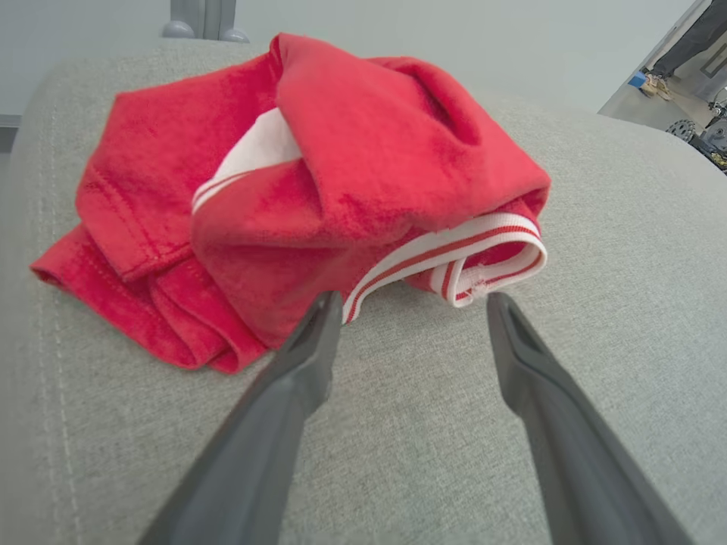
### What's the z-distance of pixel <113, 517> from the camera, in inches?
5.2 inches

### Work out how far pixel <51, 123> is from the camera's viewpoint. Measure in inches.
9.0 inches

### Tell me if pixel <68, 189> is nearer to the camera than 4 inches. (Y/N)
N

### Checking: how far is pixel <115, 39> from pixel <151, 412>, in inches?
21.8 inches

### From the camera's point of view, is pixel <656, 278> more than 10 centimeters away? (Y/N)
Y

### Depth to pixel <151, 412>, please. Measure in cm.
14.5 centimeters

